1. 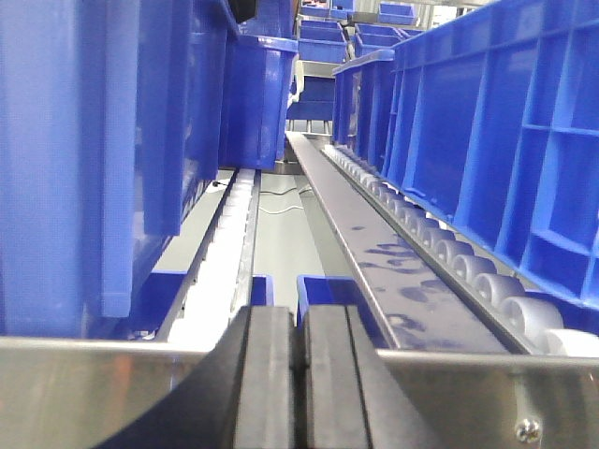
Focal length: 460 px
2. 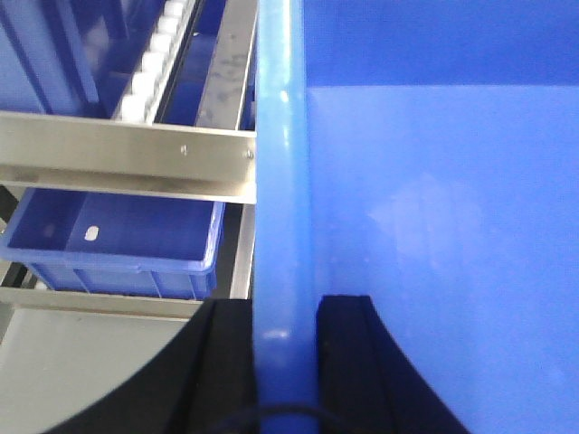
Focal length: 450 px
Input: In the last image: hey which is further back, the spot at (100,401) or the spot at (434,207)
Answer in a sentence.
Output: Given the spot at (100,401) and the spot at (434,207), the farther one from the lens is the spot at (434,207).
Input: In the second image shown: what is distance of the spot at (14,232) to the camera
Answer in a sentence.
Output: The distance between the lens and the spot at (14,232) is 77.0 cm.
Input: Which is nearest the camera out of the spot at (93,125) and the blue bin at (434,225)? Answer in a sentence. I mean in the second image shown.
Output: Comparing the spot at (93,125) with the blue bin at (434,225), the nearer to the camera is the blue bin at (434,225).
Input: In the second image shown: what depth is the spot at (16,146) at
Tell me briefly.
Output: The depth of the spot at (16,146) is 40.2 cm.
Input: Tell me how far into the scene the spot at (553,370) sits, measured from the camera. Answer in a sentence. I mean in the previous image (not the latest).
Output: Seen from the camera, the spot at (553,370) lies at a depth of 17.3 cm.
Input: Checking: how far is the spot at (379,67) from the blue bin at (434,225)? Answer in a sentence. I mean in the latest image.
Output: The actual distance between the spot at (379,67) and the blue bin at (434,225) is close to 11.0 cm.
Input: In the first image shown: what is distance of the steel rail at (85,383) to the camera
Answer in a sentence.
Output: The camera is separated from the steel rail at (85,383) by 16.4 cm.
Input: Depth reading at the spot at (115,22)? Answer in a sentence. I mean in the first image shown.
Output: The camera is separated from the spot at (115,22) by 17.1 cm.
